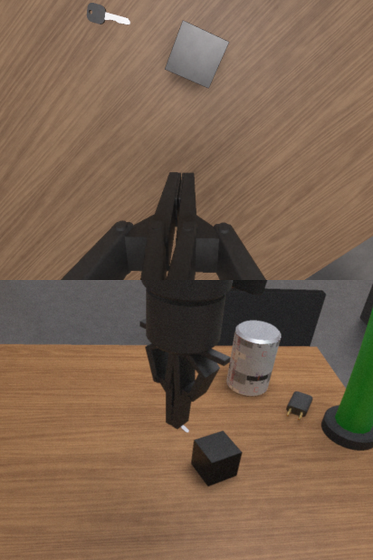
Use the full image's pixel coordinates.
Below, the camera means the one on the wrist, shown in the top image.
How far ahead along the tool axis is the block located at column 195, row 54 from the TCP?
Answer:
Still 8.9 centimetres.
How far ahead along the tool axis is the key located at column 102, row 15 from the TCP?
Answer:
Still 13.2 centimetres.
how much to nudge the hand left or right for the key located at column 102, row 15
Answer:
Probably 9.3 centimetres to the left.
